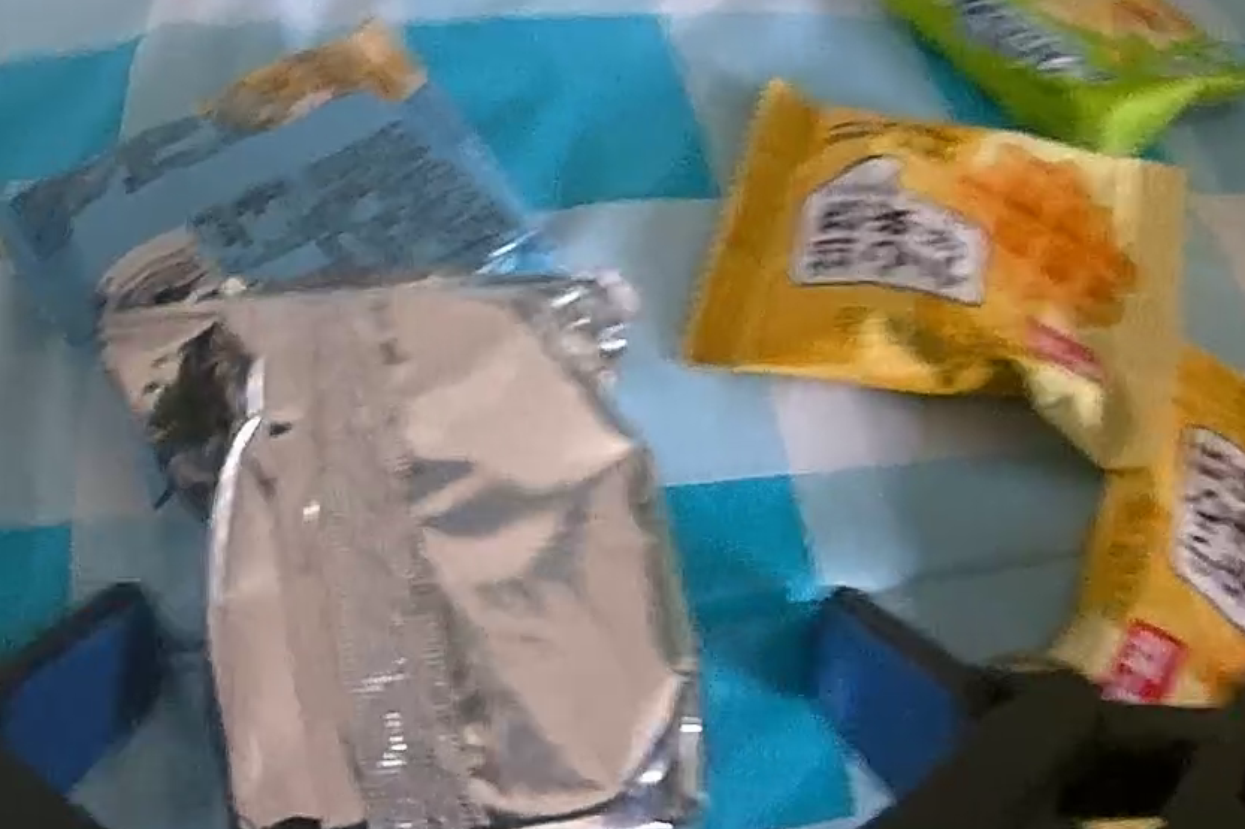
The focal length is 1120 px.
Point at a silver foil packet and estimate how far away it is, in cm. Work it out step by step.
Pixel: (453, 657)
Opposite edges: (208, 607), (661, 517)
Span in the image = sqrt((661 - 208)^2 + (607 - 517)^2) = 462 px
True span ≈ 5.4 cm
Depth = focal length * true span / span in the image = 1120 * 5.4 / 462 = 13.1 cm
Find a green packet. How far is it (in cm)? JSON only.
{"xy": [1067, 45], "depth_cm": 21.1}
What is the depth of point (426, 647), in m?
0.122
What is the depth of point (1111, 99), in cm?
19.8
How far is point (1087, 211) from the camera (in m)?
0.181
